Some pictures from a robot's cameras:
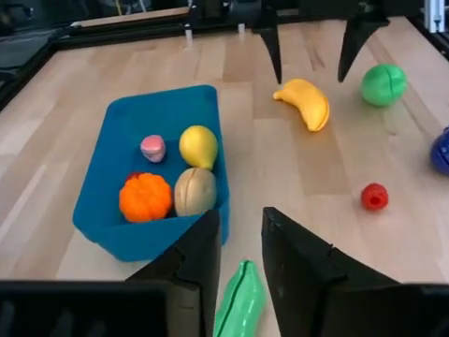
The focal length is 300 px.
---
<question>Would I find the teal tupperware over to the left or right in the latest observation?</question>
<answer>Left</answer>
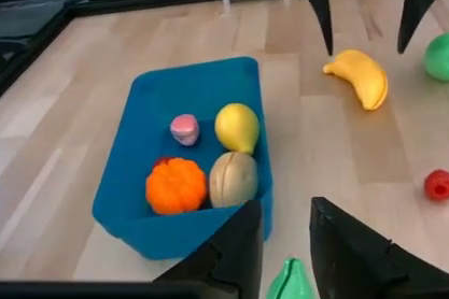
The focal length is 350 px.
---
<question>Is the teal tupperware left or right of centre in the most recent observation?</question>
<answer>Left</answer>
